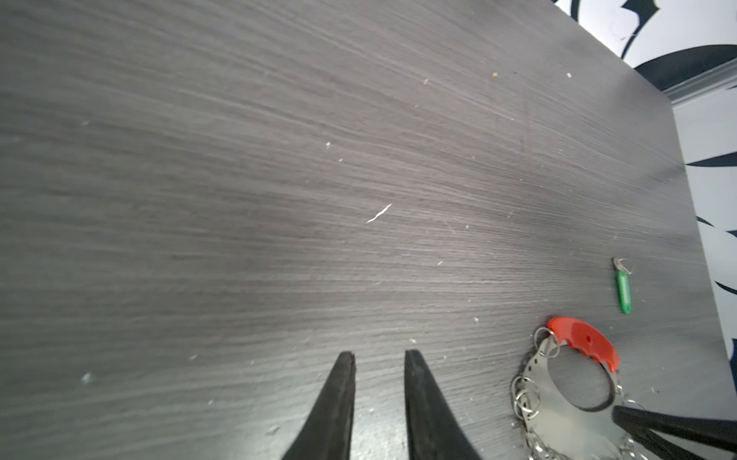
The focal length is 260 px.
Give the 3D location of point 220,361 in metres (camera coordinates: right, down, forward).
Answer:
(-0.076, 0.065, 0.127)

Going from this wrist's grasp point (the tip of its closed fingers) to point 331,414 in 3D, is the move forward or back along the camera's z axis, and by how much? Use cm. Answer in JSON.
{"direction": "back", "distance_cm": 3.0}

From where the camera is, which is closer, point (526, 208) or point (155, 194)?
point (155, 194)

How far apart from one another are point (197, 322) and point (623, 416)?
0.942 ft

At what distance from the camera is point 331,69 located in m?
0.184

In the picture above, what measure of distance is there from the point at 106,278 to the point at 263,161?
0.086 m

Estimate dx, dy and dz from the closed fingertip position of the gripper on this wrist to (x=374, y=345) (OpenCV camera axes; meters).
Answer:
(-0.001, 0.024, 0.068)

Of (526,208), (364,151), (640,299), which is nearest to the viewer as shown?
(364,151)

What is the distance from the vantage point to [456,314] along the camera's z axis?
19.7cm

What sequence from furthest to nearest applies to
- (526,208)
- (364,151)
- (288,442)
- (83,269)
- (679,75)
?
1. (679,75)
2. (526,208)
3. (364,151)
4. (288,442)
5. (83,269)

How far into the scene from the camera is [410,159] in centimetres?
20.2

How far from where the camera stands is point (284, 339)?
14.1cm

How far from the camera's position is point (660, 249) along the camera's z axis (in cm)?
38.9

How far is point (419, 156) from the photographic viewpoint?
0.678 ft

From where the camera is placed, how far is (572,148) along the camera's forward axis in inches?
12.63

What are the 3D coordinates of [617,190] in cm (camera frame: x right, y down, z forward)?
(33.7, -4.0, 35.8)

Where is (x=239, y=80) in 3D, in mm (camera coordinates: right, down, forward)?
(-81, -78, 153)

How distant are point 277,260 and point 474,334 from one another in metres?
0.156

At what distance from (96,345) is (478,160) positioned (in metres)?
0.269

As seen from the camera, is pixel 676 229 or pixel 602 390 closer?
pixel 602 390

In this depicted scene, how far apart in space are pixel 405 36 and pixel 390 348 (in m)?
0.235

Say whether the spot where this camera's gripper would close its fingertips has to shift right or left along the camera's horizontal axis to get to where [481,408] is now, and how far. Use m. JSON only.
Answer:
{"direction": "right", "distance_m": 0.079}

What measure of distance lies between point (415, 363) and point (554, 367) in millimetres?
231

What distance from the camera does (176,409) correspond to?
11.6cm

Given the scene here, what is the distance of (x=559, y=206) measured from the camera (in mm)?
285

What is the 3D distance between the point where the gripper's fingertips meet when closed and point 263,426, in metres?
0.082

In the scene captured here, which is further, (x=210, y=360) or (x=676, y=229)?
(x=676, y=229)
